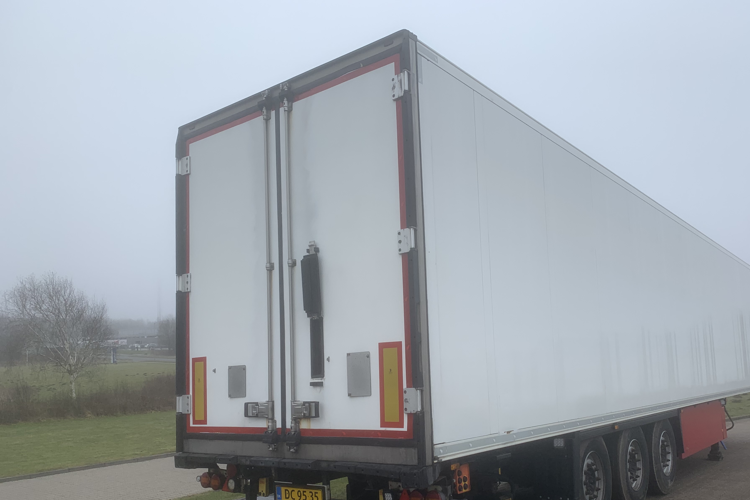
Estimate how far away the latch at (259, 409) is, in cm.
490.0
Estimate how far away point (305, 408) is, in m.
4.530
